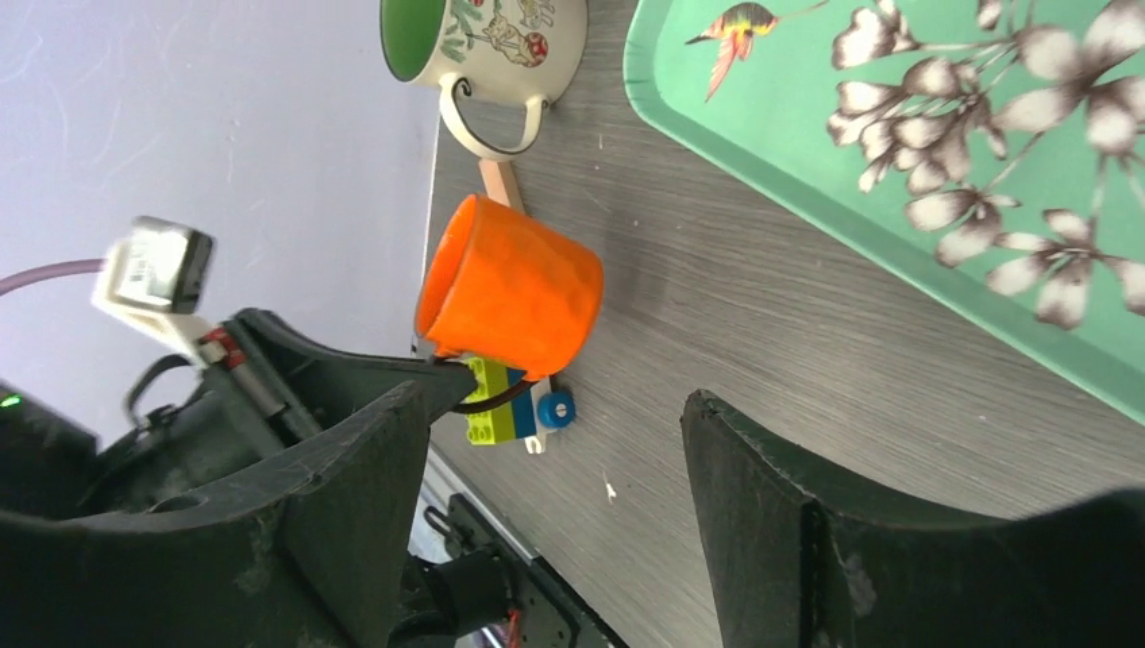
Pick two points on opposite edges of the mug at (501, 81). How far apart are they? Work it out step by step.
True size: about 11.7 cm
Opposite edges: (401, 81), (570, 81)
Size in the image = 570 - 401 = 169 px
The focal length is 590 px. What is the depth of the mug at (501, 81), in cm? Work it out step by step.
Depth = focal length * true size / size in the image = 590 * 11.7 / 169 = 40.8 cm
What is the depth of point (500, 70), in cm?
38.6
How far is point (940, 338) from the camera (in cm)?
24.8
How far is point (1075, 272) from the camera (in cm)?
20.9
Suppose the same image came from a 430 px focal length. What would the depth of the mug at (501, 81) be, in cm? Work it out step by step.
Depth = focal length * true size / size in the image = 430 * 11.7 / 169 = 29.8 cm
